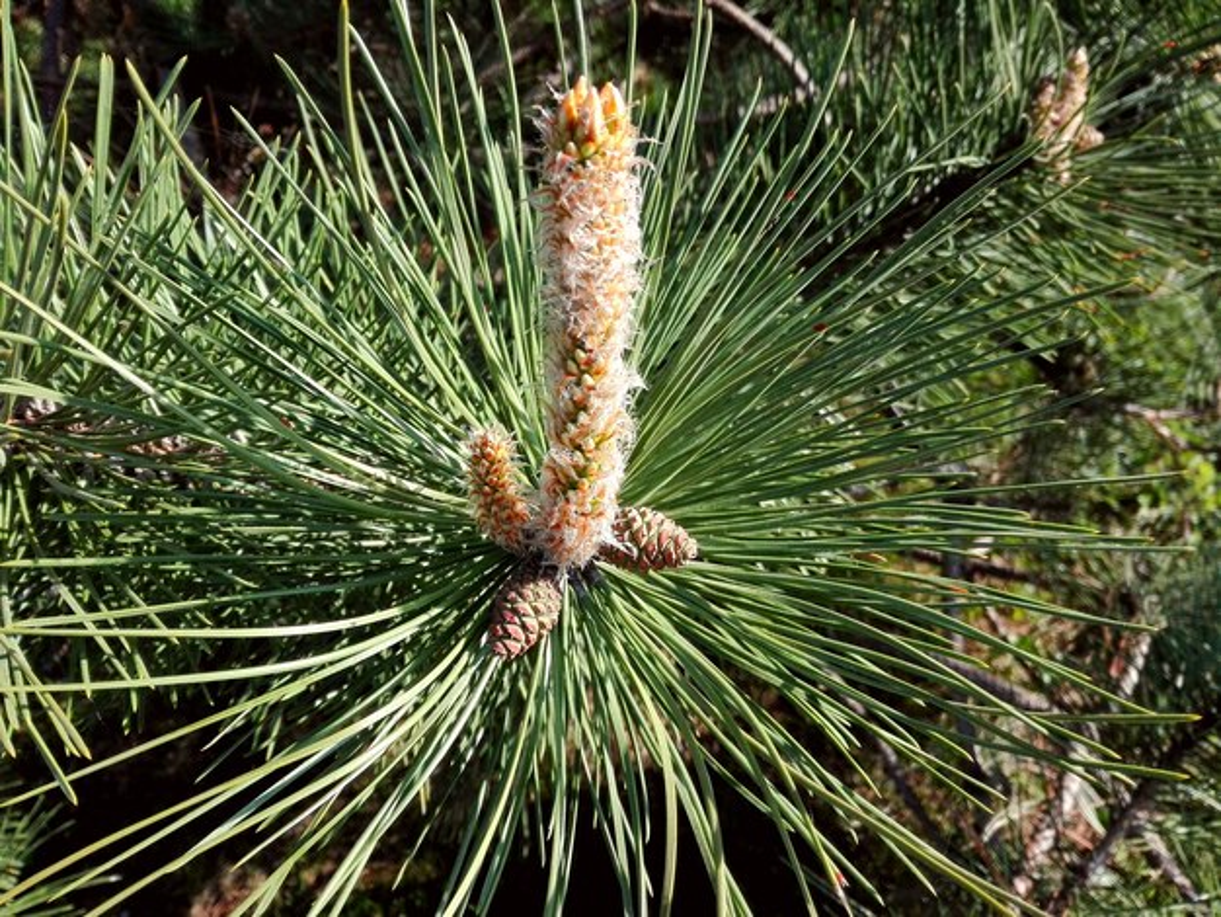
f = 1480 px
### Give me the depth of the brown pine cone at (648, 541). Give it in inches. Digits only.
12

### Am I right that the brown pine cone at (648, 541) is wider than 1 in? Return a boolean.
false

